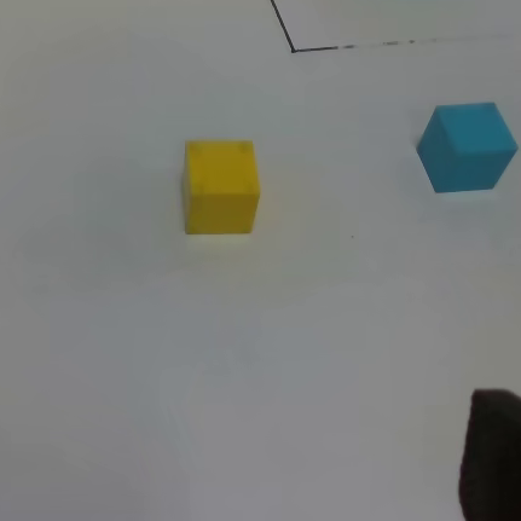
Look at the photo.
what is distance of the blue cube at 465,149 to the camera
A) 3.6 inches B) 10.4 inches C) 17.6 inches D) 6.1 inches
C
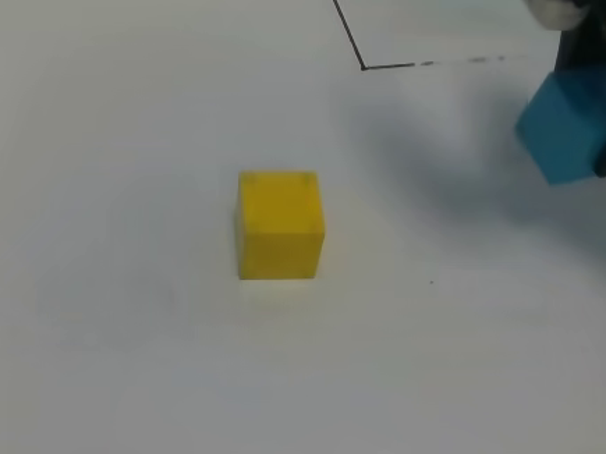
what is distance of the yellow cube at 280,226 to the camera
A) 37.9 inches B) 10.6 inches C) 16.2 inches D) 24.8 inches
C
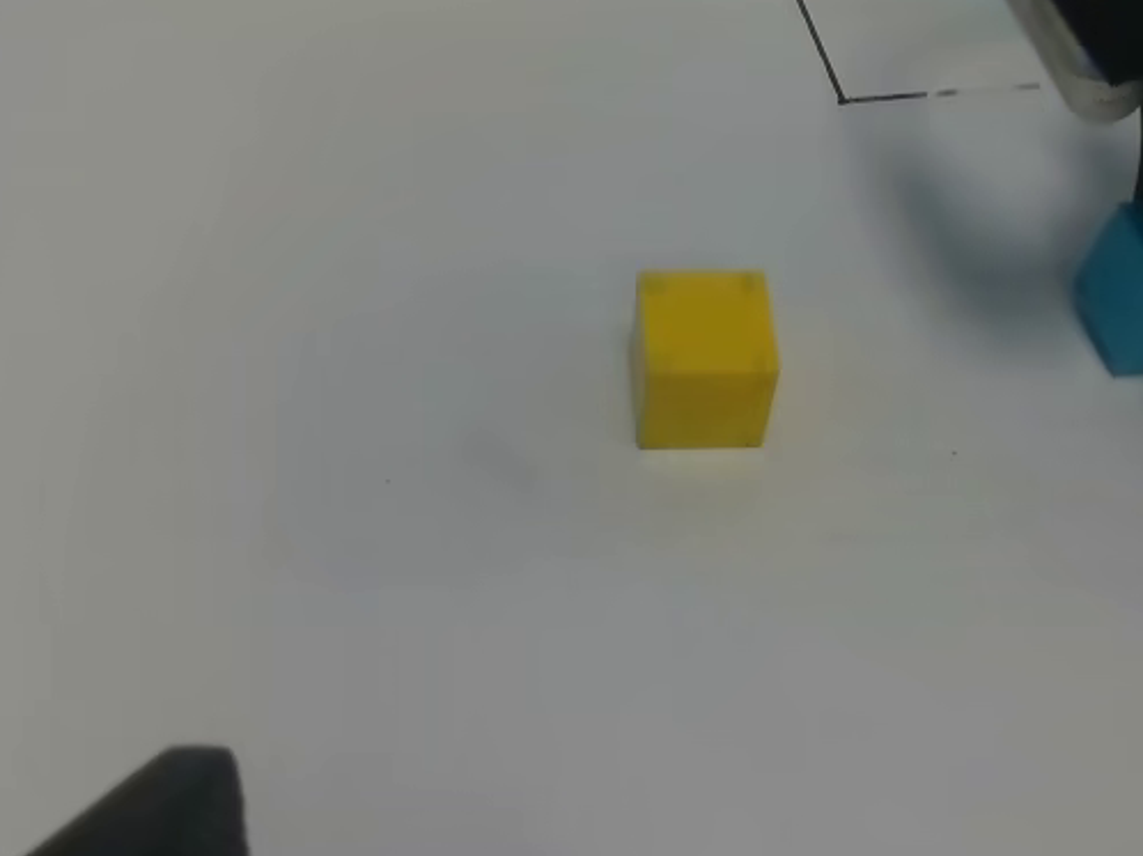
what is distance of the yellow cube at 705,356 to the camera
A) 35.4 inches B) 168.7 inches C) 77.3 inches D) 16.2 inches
D
